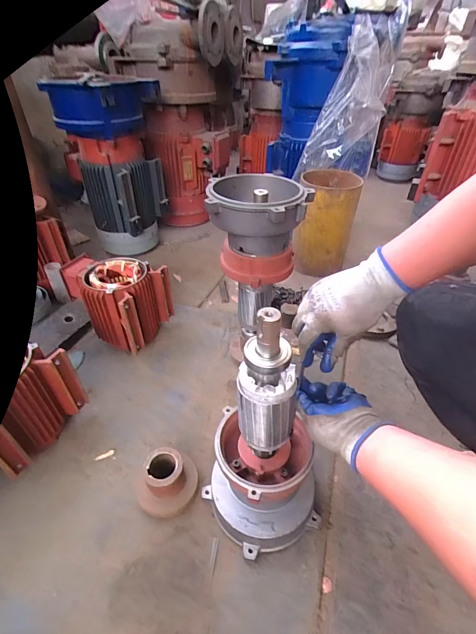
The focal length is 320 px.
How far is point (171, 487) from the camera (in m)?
0.566
